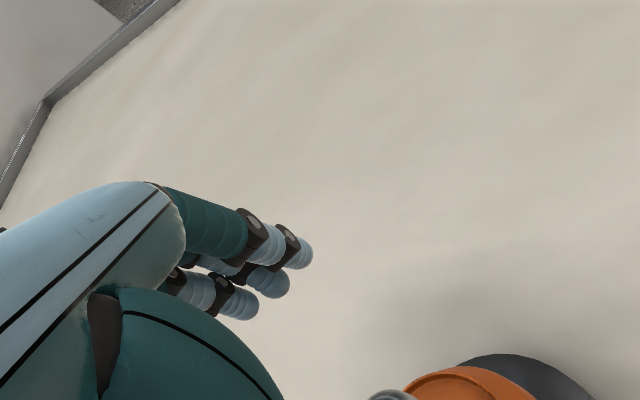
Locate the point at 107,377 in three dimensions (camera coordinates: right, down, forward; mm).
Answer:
(-30, 25, 72)

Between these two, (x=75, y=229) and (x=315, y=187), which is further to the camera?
(x=315, y=187)

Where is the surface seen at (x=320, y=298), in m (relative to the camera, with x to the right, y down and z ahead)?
(0.000, 0.070, 0.358)

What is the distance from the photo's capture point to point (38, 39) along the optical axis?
1397 mm

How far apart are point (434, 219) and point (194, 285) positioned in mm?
195

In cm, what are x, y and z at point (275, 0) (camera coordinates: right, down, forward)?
(-5.9, -26.4, 66.8)

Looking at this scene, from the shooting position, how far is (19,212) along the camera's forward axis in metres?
1.04

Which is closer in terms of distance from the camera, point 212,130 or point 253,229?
point 253,229

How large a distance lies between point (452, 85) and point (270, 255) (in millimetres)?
260

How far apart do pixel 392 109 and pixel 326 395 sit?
221mm

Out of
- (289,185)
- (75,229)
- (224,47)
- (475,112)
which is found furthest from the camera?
(224,47)

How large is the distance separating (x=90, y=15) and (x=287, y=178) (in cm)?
139.0

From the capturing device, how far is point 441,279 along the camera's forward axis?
300 millimetres

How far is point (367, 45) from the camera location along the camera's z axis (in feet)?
1.55

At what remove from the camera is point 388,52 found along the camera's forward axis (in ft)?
1.46

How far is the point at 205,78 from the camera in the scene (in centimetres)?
70.3

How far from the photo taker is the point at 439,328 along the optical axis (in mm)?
286

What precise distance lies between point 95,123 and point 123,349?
99.9 centimetres

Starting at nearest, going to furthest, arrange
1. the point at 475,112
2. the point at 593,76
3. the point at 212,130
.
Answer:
1. the point at 593,76
2. the point at 475,112
3. the point at 212,130

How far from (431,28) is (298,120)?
0.15m

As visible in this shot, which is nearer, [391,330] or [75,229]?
[75,229]

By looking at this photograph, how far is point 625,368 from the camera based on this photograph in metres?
0.22

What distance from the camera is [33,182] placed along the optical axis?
107.7 cm
